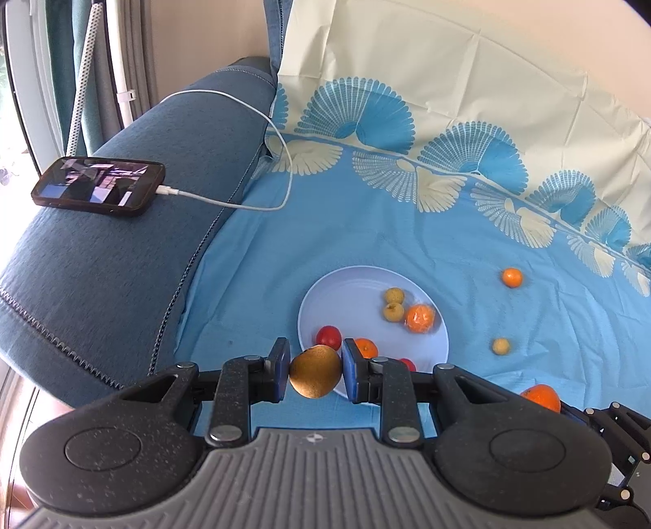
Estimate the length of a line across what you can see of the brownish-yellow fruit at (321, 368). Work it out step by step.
Actual size ≈ 2.6 cm
Opposite edges: (293, 387), (339, 357)
Size in the image = sqrt((339 - 293)^2 + (387 - 357)^2) = 55 px
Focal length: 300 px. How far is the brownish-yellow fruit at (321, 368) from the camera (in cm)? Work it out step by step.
Depth = focal length * actual size / size in the image = 300 * 2.6 / 55 = 14.2 cm
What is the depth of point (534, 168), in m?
0.536
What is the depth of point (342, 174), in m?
0.578
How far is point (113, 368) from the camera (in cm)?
20.6
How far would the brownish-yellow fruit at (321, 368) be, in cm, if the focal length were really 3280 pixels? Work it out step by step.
Depth = focal length * actual size / size in the image = 3280 * 2.6 / 55 = 155.1 cm
